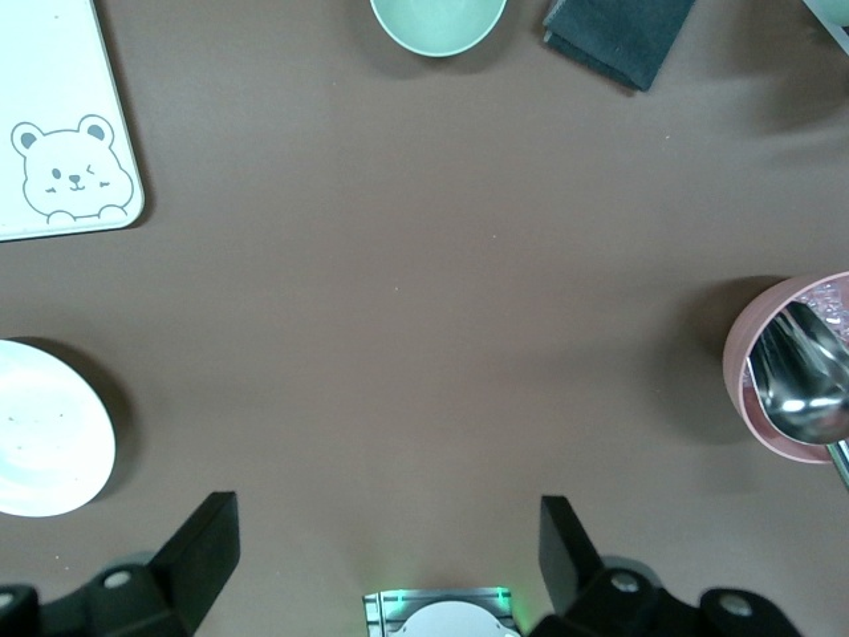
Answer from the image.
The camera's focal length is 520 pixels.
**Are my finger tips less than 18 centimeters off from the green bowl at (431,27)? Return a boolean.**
false

